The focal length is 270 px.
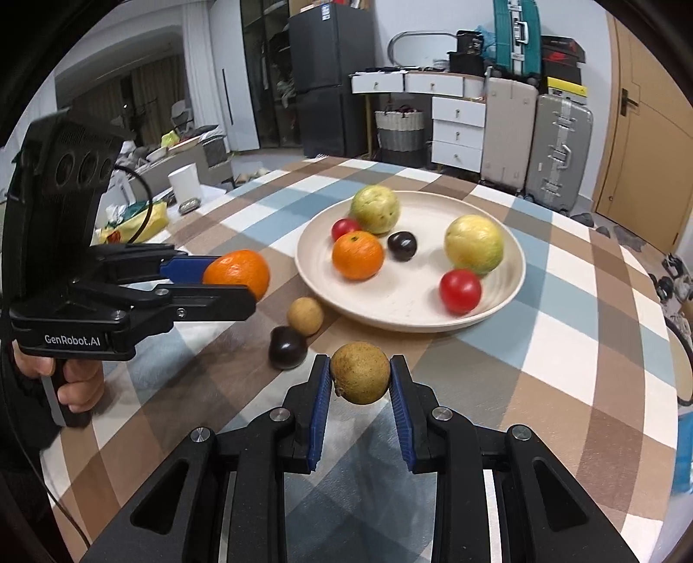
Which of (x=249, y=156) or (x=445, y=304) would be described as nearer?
(x=445, y=304)

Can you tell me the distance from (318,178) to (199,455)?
0.44 m

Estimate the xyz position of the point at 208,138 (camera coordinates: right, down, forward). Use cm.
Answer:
(-101.3, -109.0, 133.2)

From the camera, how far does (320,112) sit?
69.68 inches

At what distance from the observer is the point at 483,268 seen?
0.19m

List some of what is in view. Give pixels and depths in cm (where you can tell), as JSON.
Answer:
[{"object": "dark plum", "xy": [287, 347], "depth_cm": 15.5}, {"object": "plate", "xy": [498, 303]}, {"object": "small brown longan", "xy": [361, 373], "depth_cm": 10.6}]

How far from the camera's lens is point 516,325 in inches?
6.96

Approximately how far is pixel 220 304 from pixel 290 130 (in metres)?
2.73

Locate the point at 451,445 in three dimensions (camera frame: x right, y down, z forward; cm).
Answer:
(2.6, 4.1, 6.3)

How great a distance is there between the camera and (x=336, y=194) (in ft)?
1.18

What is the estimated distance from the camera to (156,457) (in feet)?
0.37

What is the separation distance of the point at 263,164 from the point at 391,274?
103.12 inches

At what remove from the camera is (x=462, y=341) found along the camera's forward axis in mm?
172

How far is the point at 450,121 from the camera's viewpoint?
4.285 feet

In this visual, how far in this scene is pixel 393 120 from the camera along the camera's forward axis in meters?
1.48

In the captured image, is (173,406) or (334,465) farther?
(173,406)

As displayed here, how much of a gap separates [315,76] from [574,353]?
7.692 ft

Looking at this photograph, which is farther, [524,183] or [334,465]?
[524,183]
